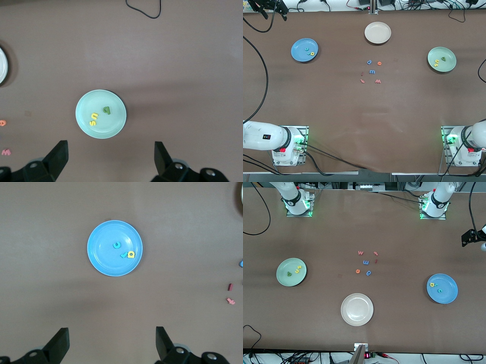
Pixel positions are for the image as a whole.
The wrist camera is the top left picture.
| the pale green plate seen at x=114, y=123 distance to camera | 58.7 centimeters |
